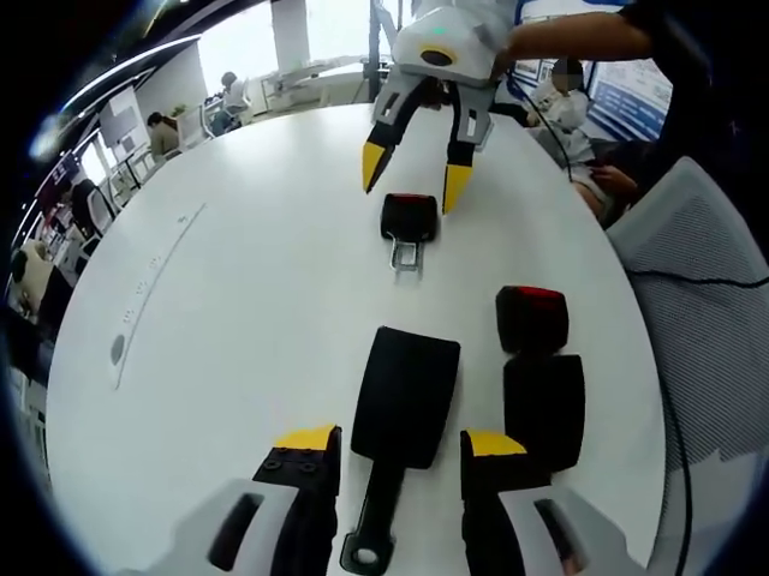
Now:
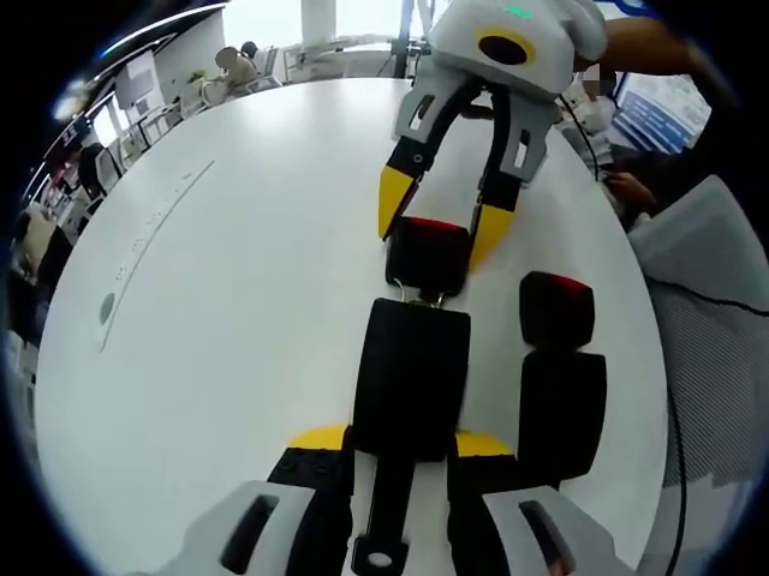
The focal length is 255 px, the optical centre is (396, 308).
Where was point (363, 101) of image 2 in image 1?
[344, 128]
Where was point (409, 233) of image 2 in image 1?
moved
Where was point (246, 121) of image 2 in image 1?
[235, 156]
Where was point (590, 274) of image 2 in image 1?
[570, 278]
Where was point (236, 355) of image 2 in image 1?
[249, 384]
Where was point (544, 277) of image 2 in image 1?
[519, 292]
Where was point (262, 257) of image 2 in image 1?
[264, 293]
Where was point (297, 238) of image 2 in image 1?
[293, 273]
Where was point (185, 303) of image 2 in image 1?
[196, 338]
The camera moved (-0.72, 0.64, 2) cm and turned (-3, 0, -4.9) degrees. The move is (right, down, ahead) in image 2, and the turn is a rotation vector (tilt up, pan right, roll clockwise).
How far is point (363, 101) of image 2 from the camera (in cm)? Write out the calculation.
Same point in image 1: (344, 128)
Lens distortion: too large to triangulate
Depth by eye: about 31.6 cm
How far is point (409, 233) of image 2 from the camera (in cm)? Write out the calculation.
Same point in image 1: it moved, so can't triangulate
Depth by eye: about 15.2 cm
